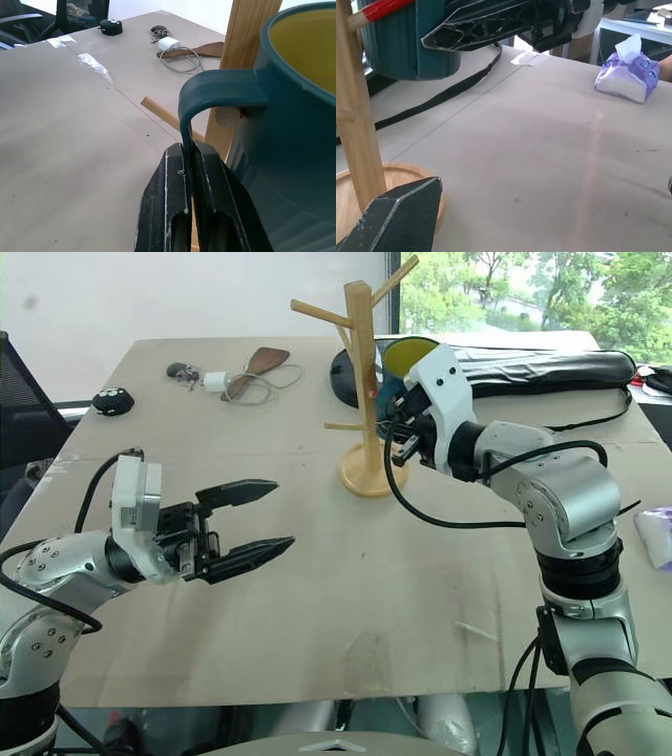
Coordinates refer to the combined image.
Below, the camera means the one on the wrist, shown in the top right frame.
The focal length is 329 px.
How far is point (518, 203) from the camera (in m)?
0.331
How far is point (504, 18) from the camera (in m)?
0.198
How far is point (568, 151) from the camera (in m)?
0.421
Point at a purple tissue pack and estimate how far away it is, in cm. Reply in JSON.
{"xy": [626, 75], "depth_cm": 53.7}
